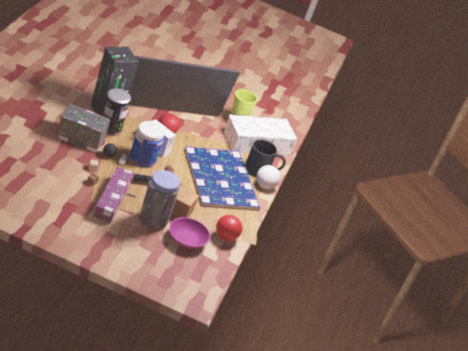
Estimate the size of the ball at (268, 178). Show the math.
Real size ≈ 6.6 cm
Edges: (268, 165), (268, 189)
Size in the image = 189 - 165 = 24 px
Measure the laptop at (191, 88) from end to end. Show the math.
Real size ≈ 29.7 cm
Edges: (133, 80), (230, 94)
Size in the image = sqrt((230 - 133)^2 + (94 - 80)^2) = 98 px
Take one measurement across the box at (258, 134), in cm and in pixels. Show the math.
Real size ≈ 21.4 cm
Edges: (224, 132), (296, 138)
Size in the image = sqrt((296 - 224)^2 + (138 - 132)^2) = 72 px
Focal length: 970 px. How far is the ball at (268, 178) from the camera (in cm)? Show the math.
Depth = focal length * real size / size in the image = 970 * 6.6 / 24 = 266.8 cm
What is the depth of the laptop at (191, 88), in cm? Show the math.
Depth = focal length * real size / size in the image = 970 * 29.7 / 98 = 294.0 cm
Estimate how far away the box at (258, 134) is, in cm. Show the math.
Depth = focal length * real size / size in the image = 970 * 21.4 / 72 = 288.3 cm
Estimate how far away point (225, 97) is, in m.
2.920
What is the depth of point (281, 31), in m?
3.547
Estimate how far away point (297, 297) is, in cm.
380.5
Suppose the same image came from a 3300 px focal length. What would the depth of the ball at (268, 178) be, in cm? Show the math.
Depth = focal length * real size / size in the image = 3300 * 6.6 / 24 = 907.5 cm
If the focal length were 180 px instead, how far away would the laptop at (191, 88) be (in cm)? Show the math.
Depth = focal length * real size / size in the image = 180 * 29.7 / 98 = 54.6 cm
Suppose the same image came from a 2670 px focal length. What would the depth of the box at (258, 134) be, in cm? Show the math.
Depth = focal length * real size / size in the image = 2670 * 21.4 / 72 = 793.6 cm
